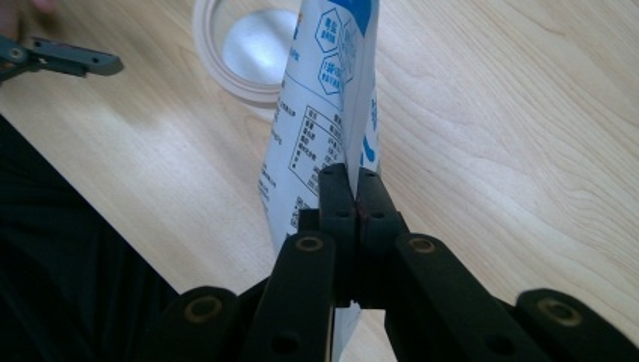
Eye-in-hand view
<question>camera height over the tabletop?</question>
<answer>The camera is at 10.3 inches.</answer>
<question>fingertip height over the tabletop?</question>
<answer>The drop is 5.9 inches.</answer>
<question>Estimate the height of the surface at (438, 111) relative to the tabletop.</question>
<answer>Its height is 0.0 inches.</answer>
